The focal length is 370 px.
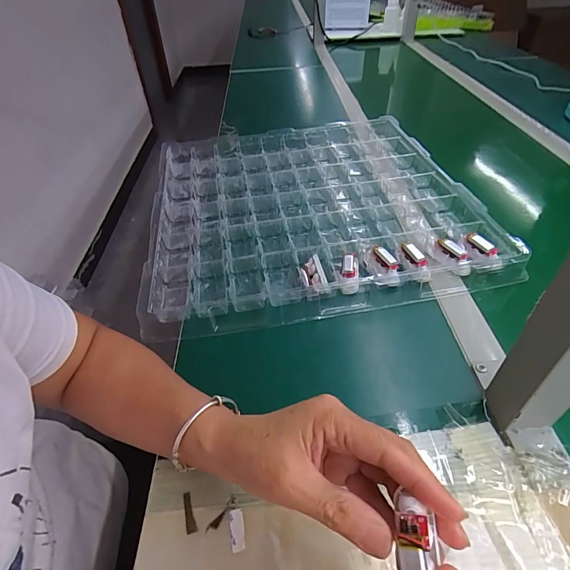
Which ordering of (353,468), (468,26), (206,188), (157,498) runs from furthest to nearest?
(468,26) > (206,188) > (157,498) > (353,468)

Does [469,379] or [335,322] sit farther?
[335,322]

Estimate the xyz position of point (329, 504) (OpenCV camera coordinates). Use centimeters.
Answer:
(2.4, 11.7, 19.6)

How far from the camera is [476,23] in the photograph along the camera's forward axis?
155.7 cm

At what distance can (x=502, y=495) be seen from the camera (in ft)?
0.927

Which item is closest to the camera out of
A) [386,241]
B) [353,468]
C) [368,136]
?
[353,468]

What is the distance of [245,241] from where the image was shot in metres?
0.538

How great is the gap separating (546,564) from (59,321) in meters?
0.399

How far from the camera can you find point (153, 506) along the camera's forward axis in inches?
11.56

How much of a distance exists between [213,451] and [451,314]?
323 millimetres

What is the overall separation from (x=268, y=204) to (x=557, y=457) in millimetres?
465

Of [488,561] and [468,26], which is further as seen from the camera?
[468,26]

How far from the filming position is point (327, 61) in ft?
4.037

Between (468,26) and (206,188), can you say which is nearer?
(206,188)

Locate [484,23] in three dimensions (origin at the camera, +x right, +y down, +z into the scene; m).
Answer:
(0.806, -1.056, 1.493)

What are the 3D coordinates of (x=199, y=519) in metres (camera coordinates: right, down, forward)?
(-0.065, 0.179, 0.282)

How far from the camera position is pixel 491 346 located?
422 millimetres

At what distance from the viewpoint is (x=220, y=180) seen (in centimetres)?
63.6

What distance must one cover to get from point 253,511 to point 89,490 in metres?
0.209

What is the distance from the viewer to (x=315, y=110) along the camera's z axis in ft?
3.776

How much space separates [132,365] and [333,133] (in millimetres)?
611

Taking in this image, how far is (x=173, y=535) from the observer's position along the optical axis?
277mm

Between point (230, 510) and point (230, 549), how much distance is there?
0.080 ft
